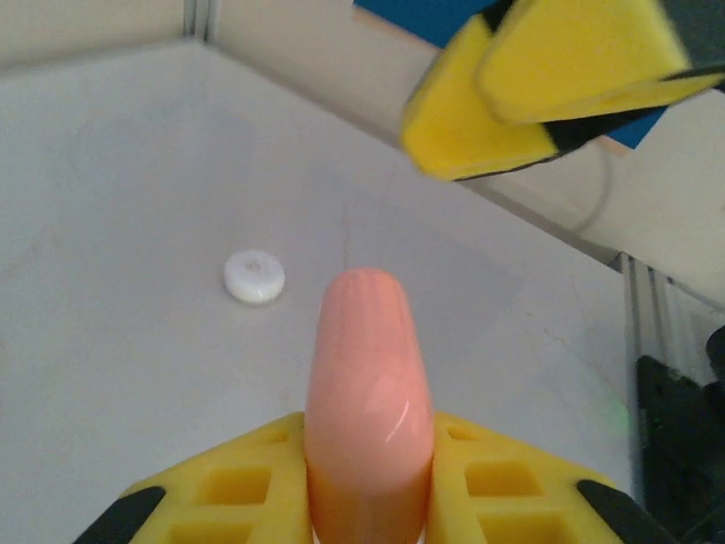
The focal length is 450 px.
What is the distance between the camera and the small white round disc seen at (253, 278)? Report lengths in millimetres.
About 350 millimetres.

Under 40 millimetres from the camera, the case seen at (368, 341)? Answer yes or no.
No.

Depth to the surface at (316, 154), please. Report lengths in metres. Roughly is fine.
About 0.55 metres from the camera.

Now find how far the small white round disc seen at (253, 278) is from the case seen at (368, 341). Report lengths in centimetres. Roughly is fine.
The distance is about 29 centimetres.

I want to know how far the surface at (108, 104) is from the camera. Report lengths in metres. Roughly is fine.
I'd say 0.48 metres.

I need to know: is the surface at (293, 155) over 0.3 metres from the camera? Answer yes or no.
Yes.

